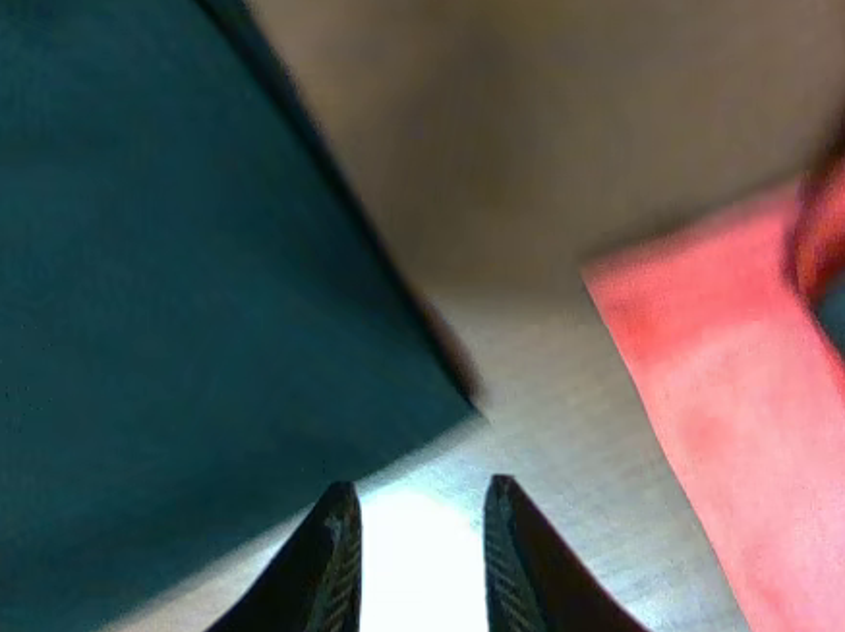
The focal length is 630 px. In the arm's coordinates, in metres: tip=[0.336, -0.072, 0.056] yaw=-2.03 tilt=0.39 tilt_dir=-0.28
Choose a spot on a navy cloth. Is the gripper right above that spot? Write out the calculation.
Navy cloth: at (120, 350)
Where the gripper would land: (438, 417)
Error right in the image ≈ -0.088 m
Error up in the image ≈ 0.016 m
Image right, in the arm's axes = (cos(yaw), sin(yaw)) = (cos(-2.03), sin(-2.03)) = (-0.443, -0.896)
Image up, in the arm's axes = (-sin(yaw), cos(yaw)) = (0.896, -0.443)
Move = error right × image right + error up × image up = -0.088 × (-0.443, -0.896) + 0.016 × (0.896, -0.443) = (0.053, 0.072) m
Goal = tip + move = (0.336, -0.072) + (0.053, 0.072) = (0.389, 0.000) m
Distance to move = √(0.053² + 0.072²) = 0.089 m
Lined up (within 0.02 m)? 0.089 ≥ 0.02, so no
